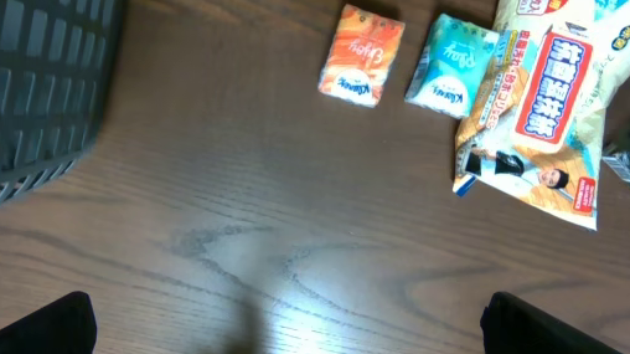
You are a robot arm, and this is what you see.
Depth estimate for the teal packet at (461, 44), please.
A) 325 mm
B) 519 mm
A
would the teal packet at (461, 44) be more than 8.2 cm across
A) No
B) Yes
A
